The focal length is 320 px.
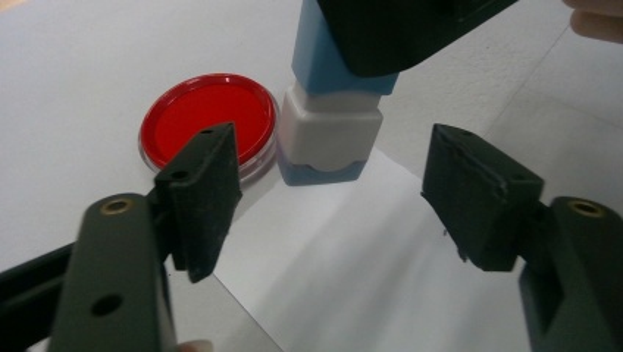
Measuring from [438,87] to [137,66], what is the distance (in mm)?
214

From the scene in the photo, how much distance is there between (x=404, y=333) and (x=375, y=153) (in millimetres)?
92

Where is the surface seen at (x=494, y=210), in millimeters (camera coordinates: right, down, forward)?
(45, 8, 78)

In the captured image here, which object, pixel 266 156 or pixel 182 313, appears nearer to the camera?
pixel 182 313

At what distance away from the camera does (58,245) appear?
0.518 feet

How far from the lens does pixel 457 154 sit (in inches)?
3.58

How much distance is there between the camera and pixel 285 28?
0.821 ft

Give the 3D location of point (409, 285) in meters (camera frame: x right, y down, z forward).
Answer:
(0.043, 0.048, 0.140)

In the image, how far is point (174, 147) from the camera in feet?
0.57

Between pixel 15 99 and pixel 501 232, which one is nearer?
pixel 501 232

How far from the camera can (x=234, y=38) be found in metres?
0.25

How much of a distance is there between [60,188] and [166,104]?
74mm

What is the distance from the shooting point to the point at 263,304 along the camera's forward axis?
13.8cm

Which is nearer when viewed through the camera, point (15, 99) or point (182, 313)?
point (182, 313)

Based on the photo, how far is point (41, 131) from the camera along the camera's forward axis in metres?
0.20

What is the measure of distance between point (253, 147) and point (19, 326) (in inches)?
4.71

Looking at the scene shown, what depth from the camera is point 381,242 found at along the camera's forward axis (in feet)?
0.50
